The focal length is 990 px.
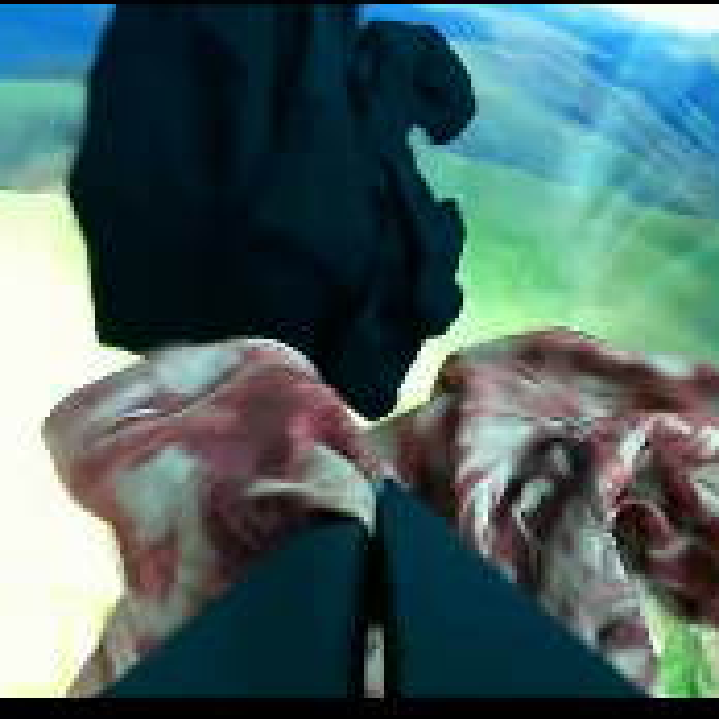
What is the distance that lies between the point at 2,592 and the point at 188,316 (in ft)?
0.568

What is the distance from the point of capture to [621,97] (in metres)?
0.836

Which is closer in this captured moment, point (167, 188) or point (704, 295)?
point (167, 188)

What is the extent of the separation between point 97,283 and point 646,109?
51.2cm

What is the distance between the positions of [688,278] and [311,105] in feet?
1.331

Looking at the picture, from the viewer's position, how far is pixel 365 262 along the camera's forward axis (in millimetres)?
525

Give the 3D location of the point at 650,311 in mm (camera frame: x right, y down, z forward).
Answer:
(223, -36, 761)

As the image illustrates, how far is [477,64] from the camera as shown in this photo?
0.776 m

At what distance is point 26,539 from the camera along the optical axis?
504 millimetres

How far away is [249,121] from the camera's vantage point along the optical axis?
0.510m

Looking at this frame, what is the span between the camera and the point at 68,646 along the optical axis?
1.616 ft

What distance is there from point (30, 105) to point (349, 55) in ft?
0.668

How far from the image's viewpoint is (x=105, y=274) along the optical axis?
0.553 metres

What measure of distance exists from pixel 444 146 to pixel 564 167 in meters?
0.109

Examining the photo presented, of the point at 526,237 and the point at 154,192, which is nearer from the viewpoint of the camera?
the point at 154,192

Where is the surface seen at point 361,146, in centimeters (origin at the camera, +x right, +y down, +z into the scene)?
(0.1, -11.4, 53.0)

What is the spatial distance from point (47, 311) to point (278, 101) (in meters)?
0.179

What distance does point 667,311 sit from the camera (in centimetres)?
76.8

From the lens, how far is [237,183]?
51.0cm

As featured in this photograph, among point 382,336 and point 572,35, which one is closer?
point 382,336

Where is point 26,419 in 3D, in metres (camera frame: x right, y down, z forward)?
(-0.179, 0.032, 0.532)
